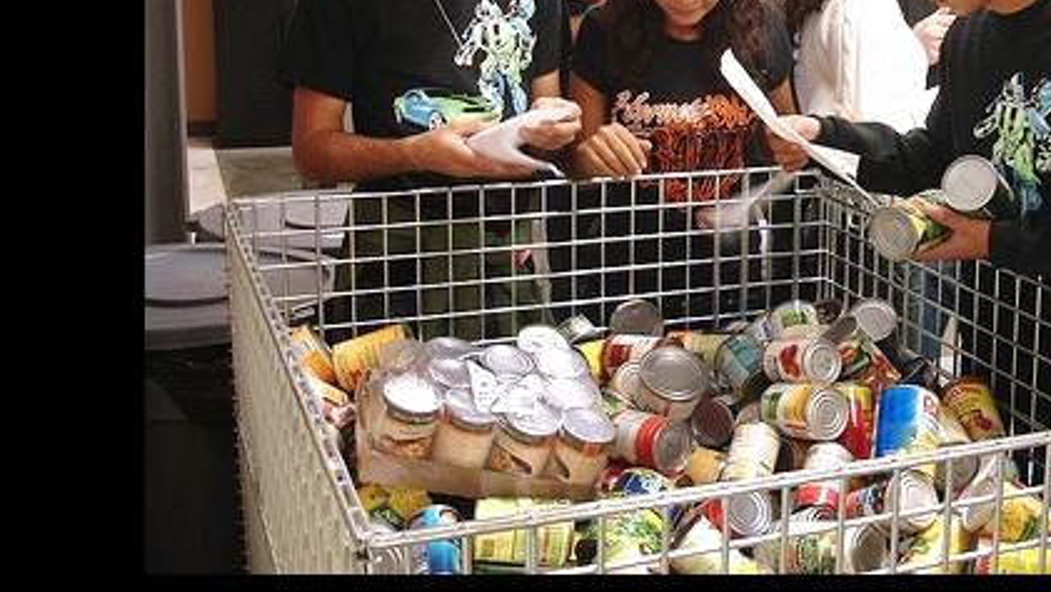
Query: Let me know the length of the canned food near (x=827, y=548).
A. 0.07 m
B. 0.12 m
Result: B
